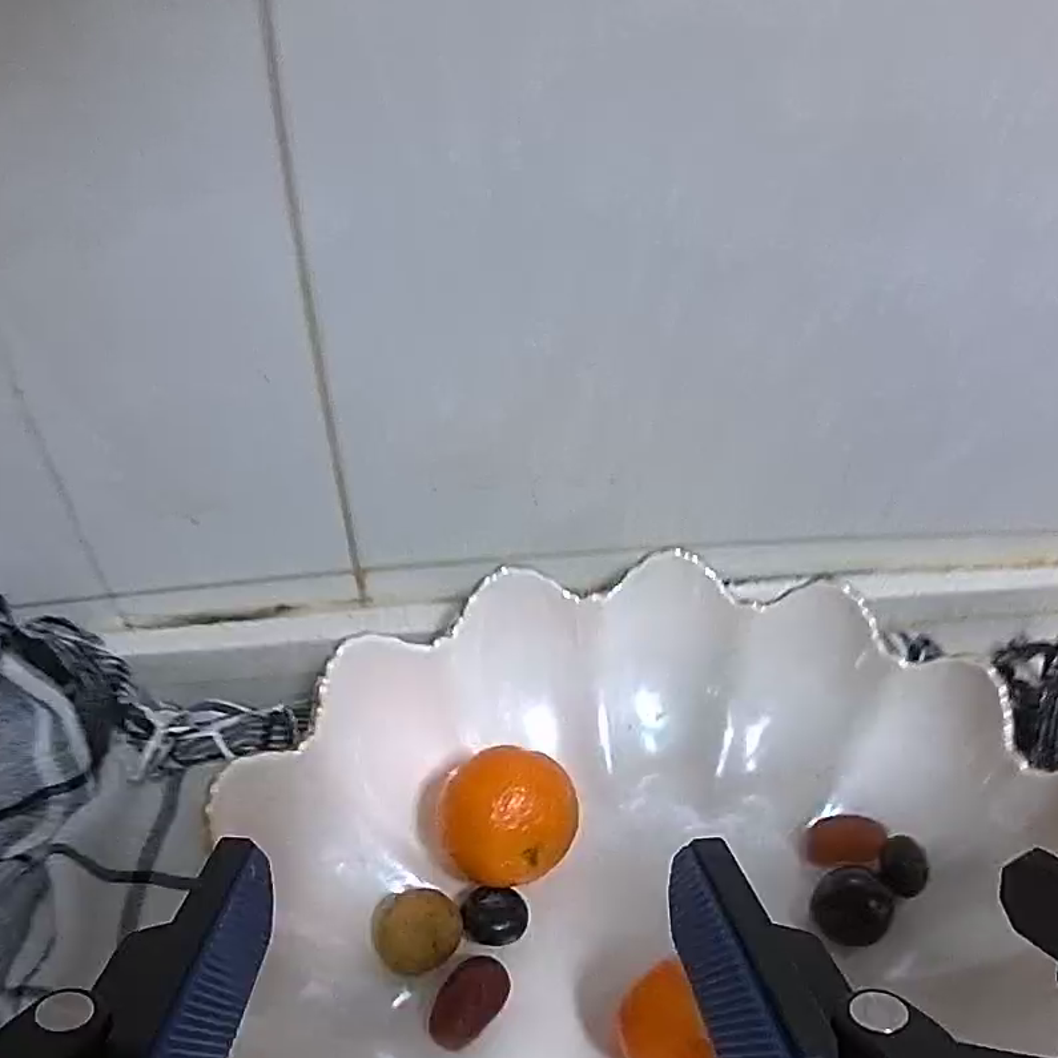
Measuring sideways from the checked cloth at 15,779, which edge of the frame, right or left, could a ruler reach in the shortest distance?

Left

A horizontal line sweeps up the photo from the bottom edge. Which of the red fruit at 470,1001 or the orange at 507,815 does it touch first?

The red fruit

With y measured upward from the image's bottom edge, is the y of the red fruit at 470,1001 less than the y of the orange at 507,815?

Yes

